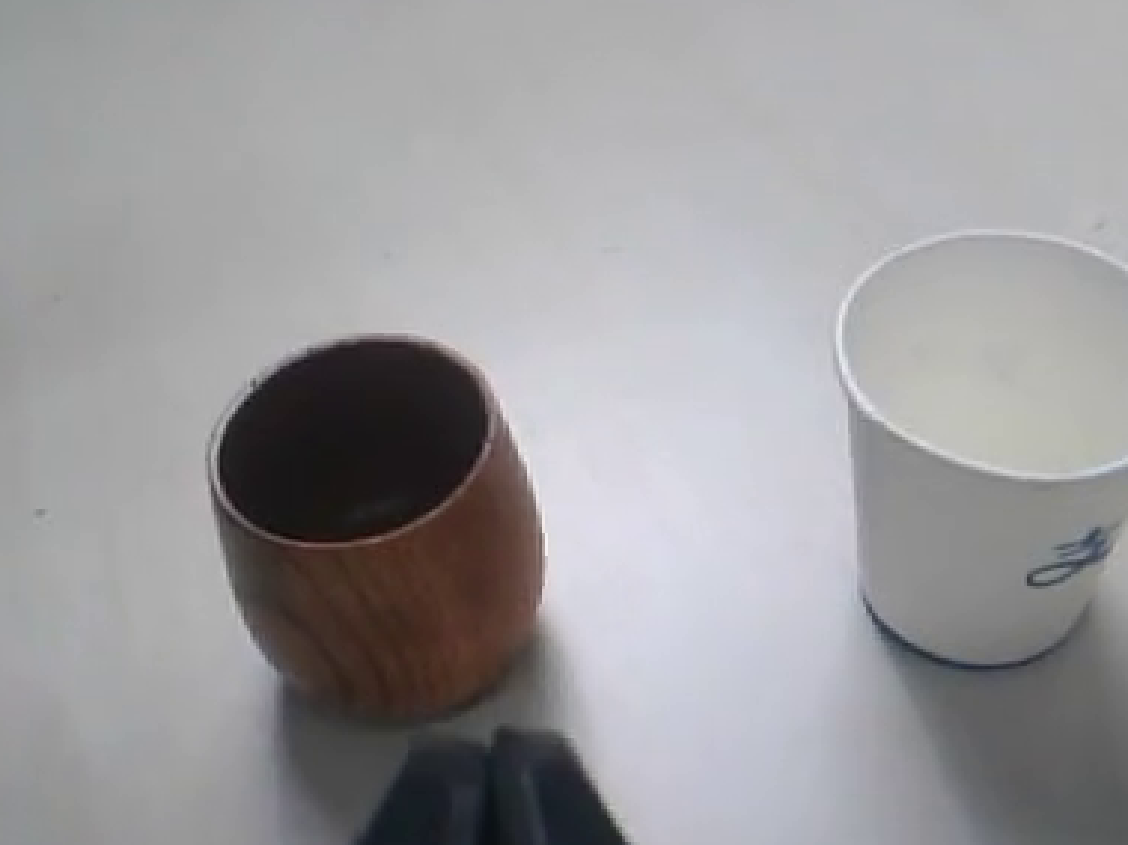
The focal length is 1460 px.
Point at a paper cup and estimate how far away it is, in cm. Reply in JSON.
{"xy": [1016, 367], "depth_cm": 35.5}
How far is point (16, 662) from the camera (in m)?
0.398
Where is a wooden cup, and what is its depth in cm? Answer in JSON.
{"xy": [340, 421], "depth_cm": 36.3}
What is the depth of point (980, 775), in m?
0.335
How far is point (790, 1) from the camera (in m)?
0.573
